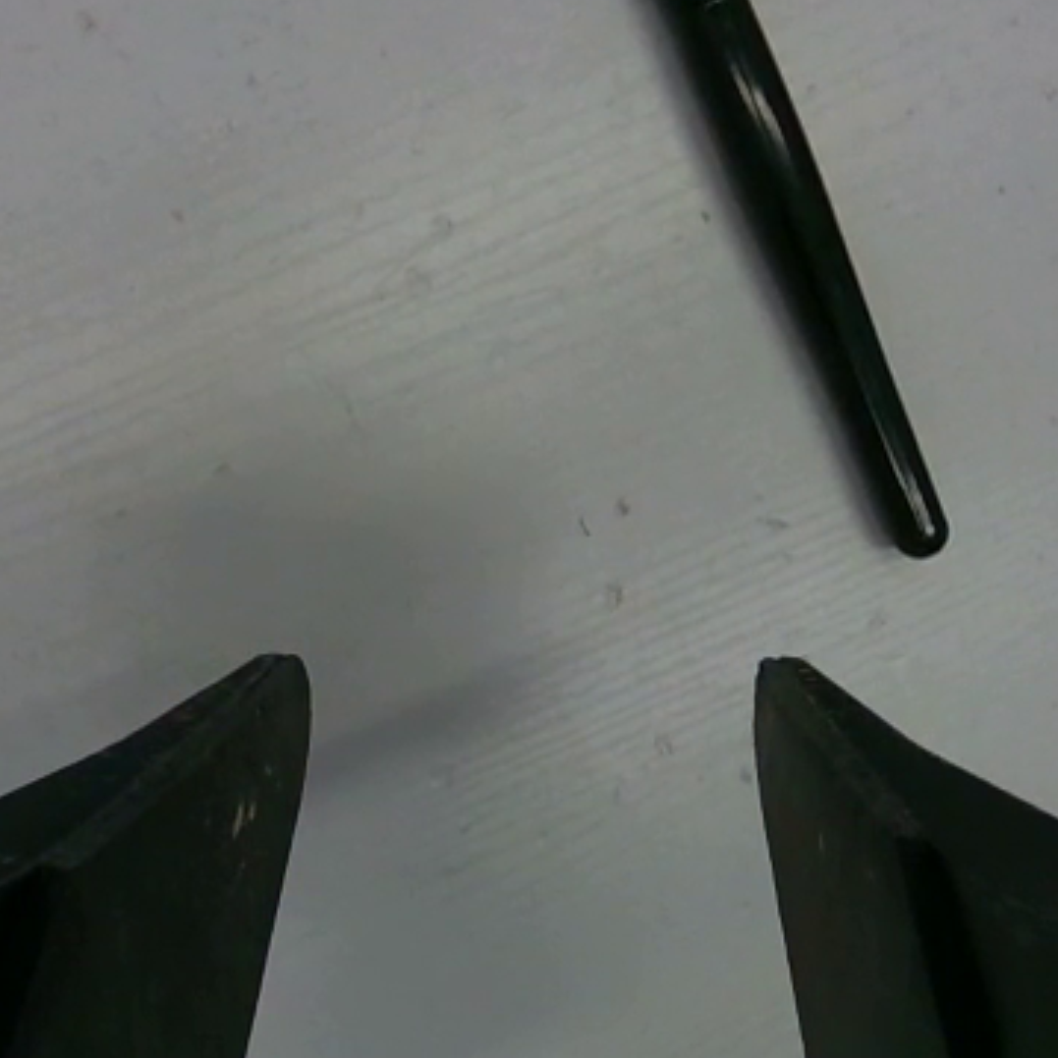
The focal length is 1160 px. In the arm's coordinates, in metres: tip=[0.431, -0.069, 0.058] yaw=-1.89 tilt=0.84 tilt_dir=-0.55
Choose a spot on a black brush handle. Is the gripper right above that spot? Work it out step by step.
Black brush handle: at (711, 13)
Going straight down, the gripper lands at: (462, 626)
Gap right in the image ≈ 0.041 m
Gap up in the image ≈ 0.104 m
Image right, in the arm's axes = (cos(yaw), sin(yaw)) = (cos(-1.89), sin(-1.89)) = (-0.314, -0.949)
Image up, in the arm's axes = (-sin(yaw), cos(yaw)) = (0.949, -0.314)
Move = gap right * image right + gap up * image up = 0.041 * (-0.314, -0.949) + 0.104 * (0.949, -0.314) = (0.086, -0.072) m
Goal = tip + move = (0.431, -0.069) + (0.086, -0.072) = (0.517, -0.141) m
Distance to move = sqrt(0.086^2 + (-0.072)^2) = 0.112 m
Lined up (within 0.02 m)? 0.112 >= 0.02, so no
